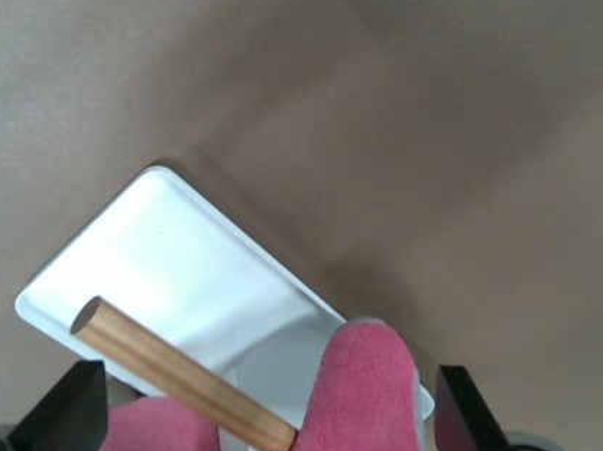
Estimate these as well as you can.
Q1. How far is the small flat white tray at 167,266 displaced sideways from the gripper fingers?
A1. Left 6.2 cm

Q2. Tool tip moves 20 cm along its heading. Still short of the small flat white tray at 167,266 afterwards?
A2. No

